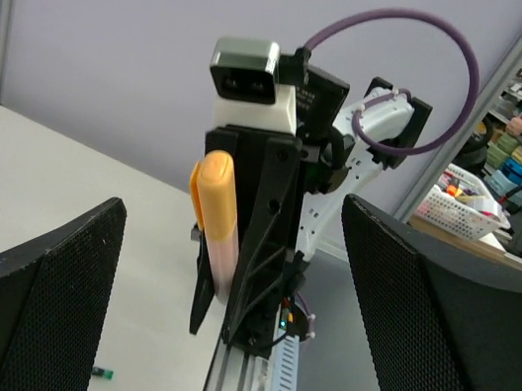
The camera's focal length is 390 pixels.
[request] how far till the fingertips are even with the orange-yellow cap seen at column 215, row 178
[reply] It's 2.1 centimeters.
